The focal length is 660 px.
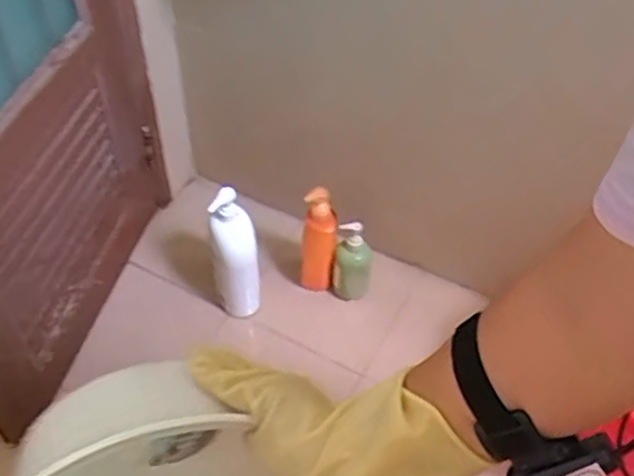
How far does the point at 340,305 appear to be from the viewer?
4.476 ft

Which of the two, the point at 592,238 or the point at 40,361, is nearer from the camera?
the point at 592,238

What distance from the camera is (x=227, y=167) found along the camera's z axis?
1629mm

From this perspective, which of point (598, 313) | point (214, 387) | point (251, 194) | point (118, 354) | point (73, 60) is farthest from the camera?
point (251, 194)

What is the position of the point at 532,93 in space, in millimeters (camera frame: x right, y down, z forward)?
(442, -296, 1348)

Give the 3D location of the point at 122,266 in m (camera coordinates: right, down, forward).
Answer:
(-0.412, 0.060, 1.395)

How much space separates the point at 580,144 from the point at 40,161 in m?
1.076

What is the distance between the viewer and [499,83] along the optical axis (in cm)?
132.2

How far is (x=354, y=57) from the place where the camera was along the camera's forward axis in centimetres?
122.9

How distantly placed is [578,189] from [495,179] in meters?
0.179

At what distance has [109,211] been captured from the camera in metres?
1.321

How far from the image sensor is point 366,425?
449 millimetres

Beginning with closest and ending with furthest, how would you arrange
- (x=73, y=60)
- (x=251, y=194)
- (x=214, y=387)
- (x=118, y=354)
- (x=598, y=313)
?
(x=598, y=313) → (x=214, y=387) → (x=73, y=60) → (x=118, y=354) → (x=251, y=194)

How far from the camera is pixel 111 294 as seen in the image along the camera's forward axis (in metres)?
1.351

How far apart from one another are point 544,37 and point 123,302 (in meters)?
1.000

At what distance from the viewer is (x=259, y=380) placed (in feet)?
1.660

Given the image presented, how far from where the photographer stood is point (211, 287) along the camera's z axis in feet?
4.974

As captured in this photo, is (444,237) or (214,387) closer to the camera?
(214,387)

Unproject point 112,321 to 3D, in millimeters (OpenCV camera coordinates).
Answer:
(-406, 165, 1304)

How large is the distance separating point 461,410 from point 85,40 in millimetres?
970

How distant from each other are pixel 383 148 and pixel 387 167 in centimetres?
4.6

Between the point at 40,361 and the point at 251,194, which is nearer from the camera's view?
the point at 40,361

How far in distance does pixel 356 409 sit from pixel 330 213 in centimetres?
83.8
